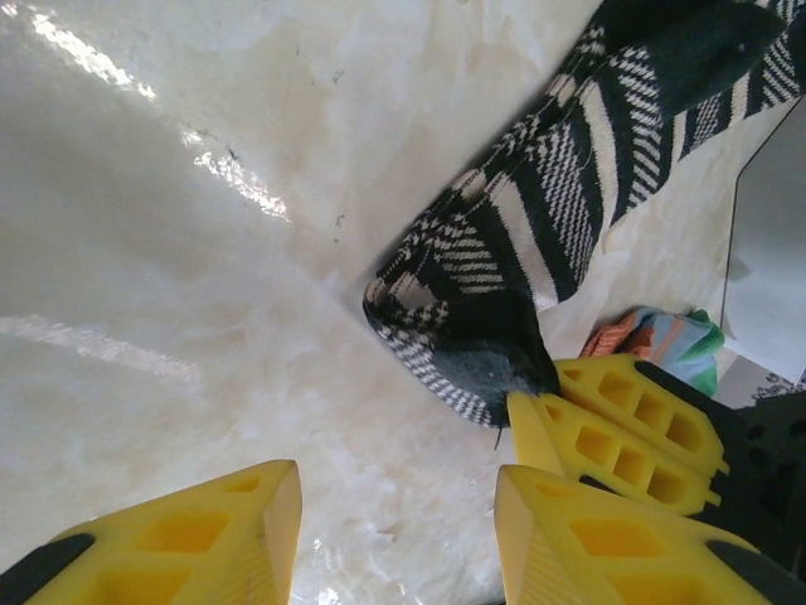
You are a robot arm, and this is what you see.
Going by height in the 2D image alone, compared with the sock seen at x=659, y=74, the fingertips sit lower.
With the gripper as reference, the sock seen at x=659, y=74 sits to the right.
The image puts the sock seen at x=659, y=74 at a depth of 17 cm.
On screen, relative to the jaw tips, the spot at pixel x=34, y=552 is lower.
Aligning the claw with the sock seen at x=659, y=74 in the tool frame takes 9 cm right and 7 cm up.
